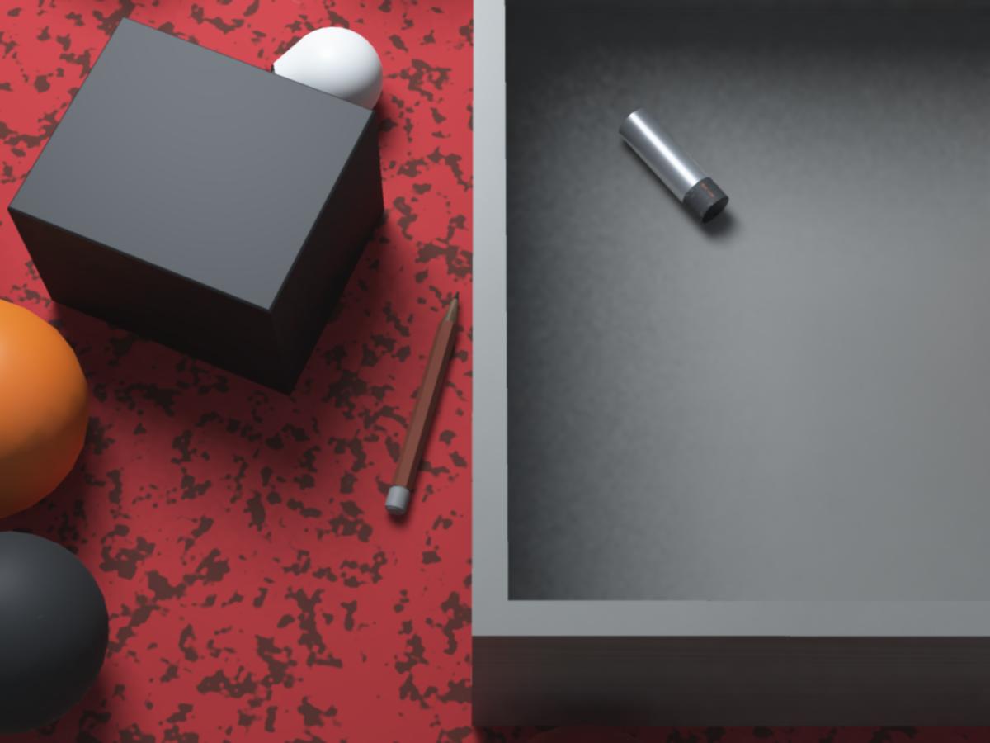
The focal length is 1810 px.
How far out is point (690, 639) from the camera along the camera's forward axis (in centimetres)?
51.8

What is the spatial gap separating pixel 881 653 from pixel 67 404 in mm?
280

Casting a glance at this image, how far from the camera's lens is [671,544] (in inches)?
25.49

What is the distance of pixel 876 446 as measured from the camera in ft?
2.176

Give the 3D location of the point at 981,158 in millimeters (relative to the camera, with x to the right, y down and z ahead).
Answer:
(191, -84, 711)

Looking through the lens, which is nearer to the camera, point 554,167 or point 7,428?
point 7,428

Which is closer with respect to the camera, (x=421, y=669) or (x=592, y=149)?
(x=421, y=669)

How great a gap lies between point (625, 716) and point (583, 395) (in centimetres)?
12.3

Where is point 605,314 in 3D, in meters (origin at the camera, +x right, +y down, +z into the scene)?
(0.042, -0.022, 0.683)

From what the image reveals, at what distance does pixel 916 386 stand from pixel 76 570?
31.0cm

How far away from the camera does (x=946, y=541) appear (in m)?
0.649

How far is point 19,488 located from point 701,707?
23.9 centimetres

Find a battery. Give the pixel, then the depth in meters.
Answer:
[673, 165], 0.693 meters

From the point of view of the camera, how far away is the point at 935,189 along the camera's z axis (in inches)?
27.78

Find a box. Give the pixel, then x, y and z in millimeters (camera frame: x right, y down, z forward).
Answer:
(203, 204), at (-99, -57, 618)

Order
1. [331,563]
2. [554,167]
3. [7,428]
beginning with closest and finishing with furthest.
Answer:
1. [7,428]
2. [331,563]
3. [554,167]

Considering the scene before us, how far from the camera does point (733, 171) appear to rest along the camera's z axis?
0.708 metres

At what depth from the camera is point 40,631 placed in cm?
57.3

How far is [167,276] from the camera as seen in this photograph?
612mm
